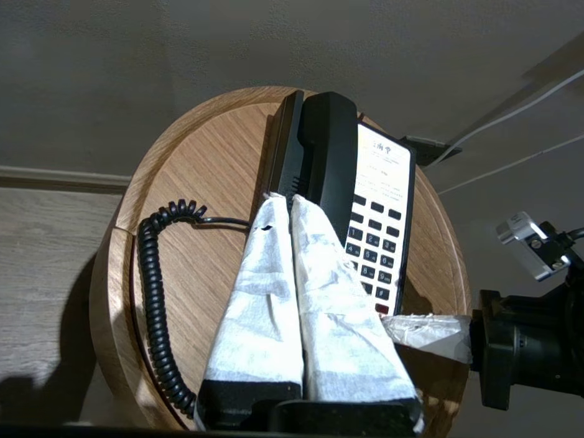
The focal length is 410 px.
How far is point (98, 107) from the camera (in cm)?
57.3
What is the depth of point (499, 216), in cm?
100.0
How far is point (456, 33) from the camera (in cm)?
51.4
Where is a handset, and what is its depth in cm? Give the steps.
Location: (328, 123)
Edges: (302, 167), (356, 168)
Size in the image = sqrt((356 - 302)**2 + (168 - 167)**2) = 54 px
Real size ~ 4.7 cm
Distance from the camera = focal length * real size / size in the image = 410 * 4.7 / 54 = 35.7 cm
